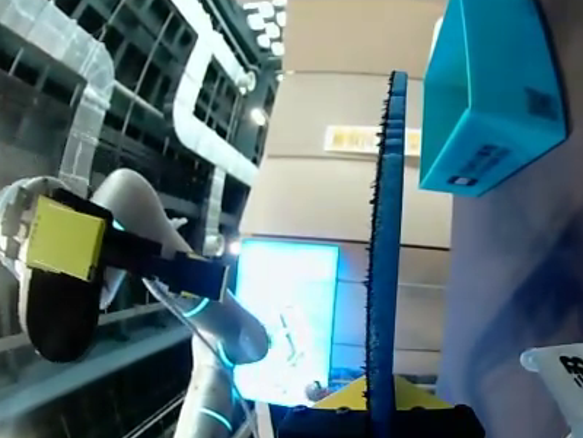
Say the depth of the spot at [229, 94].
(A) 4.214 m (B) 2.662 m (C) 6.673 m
(C) 6.673 m
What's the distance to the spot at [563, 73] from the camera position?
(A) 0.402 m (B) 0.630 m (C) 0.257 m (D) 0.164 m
(C) 0.257 m
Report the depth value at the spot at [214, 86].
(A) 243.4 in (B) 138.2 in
(A) 243.4 in
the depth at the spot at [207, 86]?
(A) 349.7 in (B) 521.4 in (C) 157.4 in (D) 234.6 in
(D) 234.6 in
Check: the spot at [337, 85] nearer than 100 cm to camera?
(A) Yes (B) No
(B) No
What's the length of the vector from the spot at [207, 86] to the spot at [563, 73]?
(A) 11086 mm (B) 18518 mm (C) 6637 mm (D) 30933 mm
(C) 6637 mm
